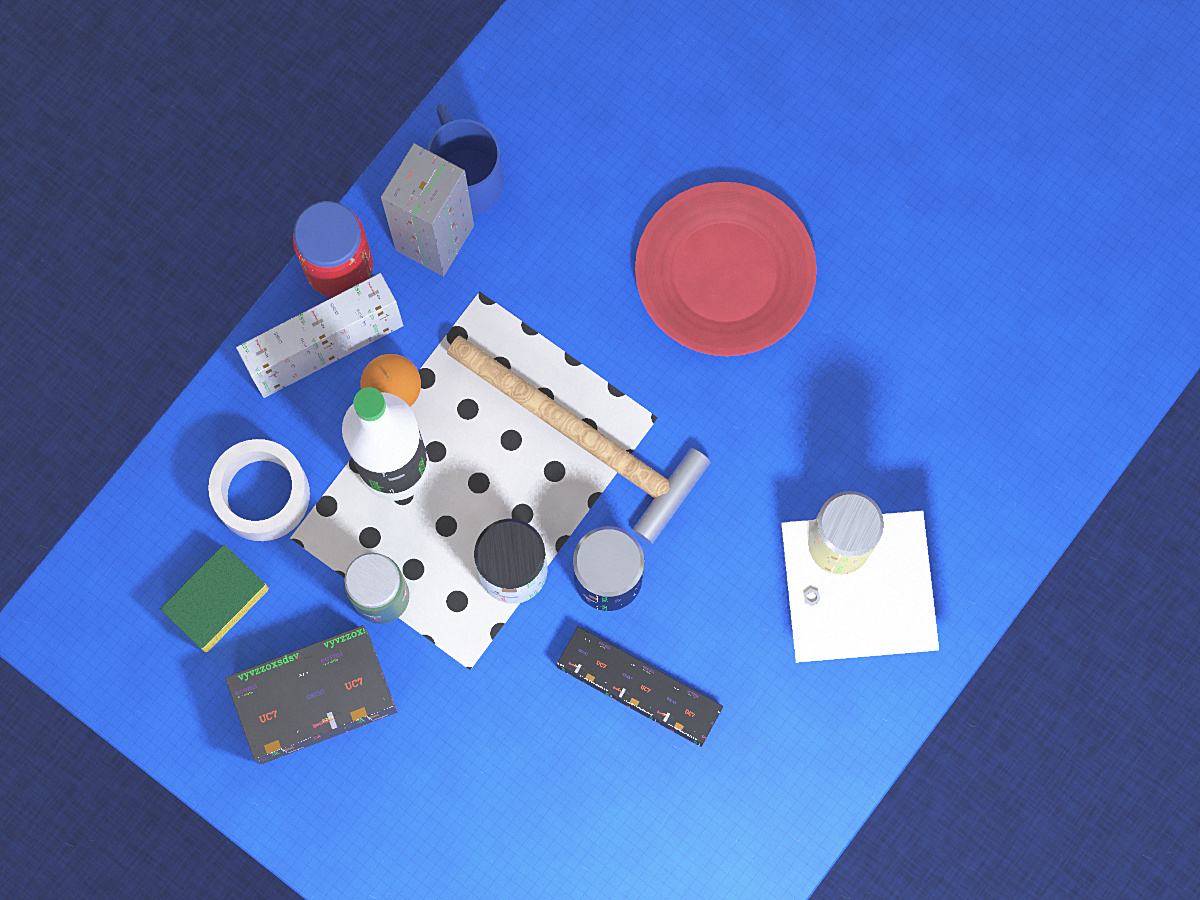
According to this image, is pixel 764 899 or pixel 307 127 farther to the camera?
pixel 307 127

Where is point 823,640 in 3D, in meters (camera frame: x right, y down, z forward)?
(0.231, 0.197, 2.512)

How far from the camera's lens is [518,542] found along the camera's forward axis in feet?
8.252

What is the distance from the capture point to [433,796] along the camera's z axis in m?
2.570

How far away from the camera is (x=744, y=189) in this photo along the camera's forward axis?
2.694 meters

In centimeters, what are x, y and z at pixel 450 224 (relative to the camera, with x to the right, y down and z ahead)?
(-15.9, -24.0, 258.5)

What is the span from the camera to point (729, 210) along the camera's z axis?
269.8cm

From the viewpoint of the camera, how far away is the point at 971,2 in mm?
2760

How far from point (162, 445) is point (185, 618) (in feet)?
0.667

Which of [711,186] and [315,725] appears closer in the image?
[315,725]

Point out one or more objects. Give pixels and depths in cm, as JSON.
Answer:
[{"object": "box", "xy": [639, 686], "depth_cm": 255.9}]

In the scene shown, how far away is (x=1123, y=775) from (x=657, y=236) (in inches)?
50.26

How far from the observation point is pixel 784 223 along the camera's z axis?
2.689 metres

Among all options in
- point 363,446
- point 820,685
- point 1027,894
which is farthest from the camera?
point 1027,894

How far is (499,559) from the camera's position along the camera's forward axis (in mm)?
2511

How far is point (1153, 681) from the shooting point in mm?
3525

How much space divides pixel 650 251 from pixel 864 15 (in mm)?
375

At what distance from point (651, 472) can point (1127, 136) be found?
664mm
